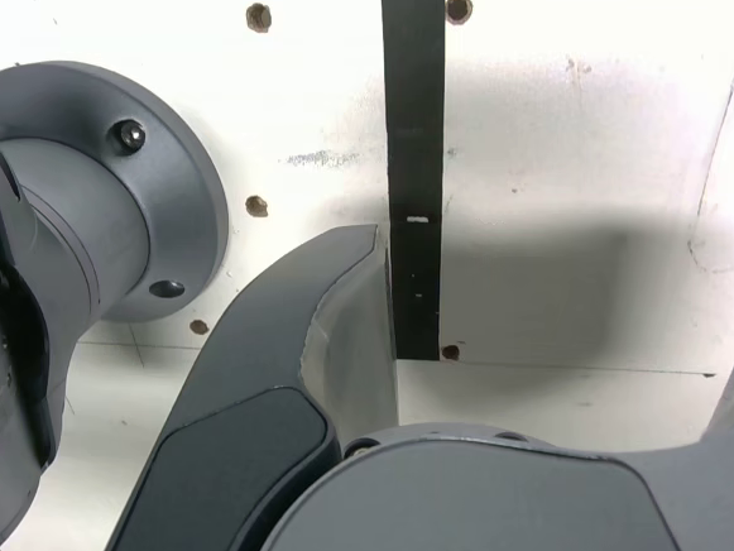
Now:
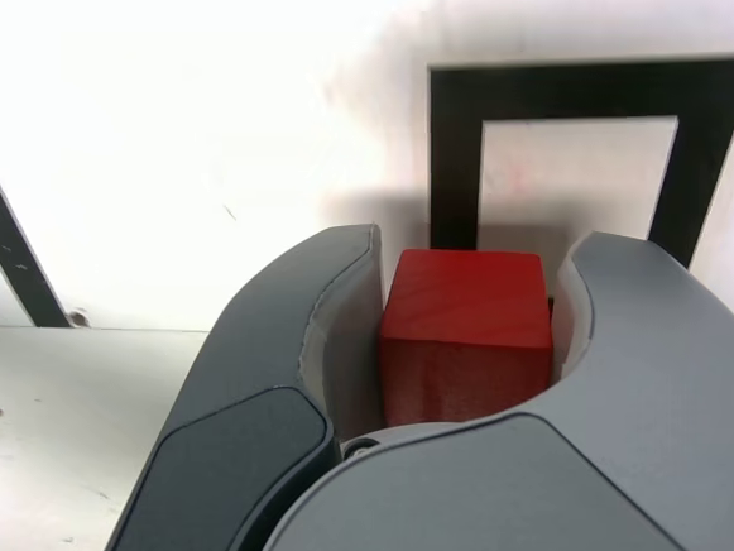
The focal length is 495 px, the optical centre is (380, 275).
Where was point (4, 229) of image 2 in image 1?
[421, 255]
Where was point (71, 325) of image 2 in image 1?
[439, 358]
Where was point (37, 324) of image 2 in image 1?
[399, 355]
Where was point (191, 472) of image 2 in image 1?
on the gripper
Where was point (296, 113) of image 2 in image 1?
out of view
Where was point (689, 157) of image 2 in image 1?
out of view
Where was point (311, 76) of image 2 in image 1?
out of view
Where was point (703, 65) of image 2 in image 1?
out of view
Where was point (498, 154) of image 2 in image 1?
out of view
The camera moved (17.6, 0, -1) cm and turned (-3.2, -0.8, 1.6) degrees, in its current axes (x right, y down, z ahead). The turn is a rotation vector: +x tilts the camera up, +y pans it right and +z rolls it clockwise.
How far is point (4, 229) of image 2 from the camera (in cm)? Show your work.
Same point in image 1: (421, 255)
Lens distortion: small
With the camera's turn undone = (421, 255) rotated by (3.2, 0.8, -1.6) degrees = (427, 226)
Parallax in x = 427 − 4 = 423 px
Pixels from centre = 427 − 380 = 47 px
Depth = (focal length × move right − pixels from centre × move ahead) ÷ parallax = (495 × 17.6 − 47 × (-1)) ÷ 423 = (8712 − (-47)) ÷ 423 = 8759 ÷ 423 = 20.7 cm
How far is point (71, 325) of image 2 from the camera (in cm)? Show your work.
Same point in image 1: (439, 358)
Lens distortion: small
With the camera's turn undone = (439, 358) rotated by (3.2, 0.8, -1.6) degrees = (447, 328)
Parallax in x = 447 − 71 = 376 px
Pixels from centre = 447 − 380 = 67 px
Depth = (focal length × move right − pixels from centre × move ahead) ÷ parallax = (495 × 17.6 − 67 × (-1)) ÷ 376 = (8712 − (-67)) ÷ 376 = 8779 ÷ 376 = 23.3 cm
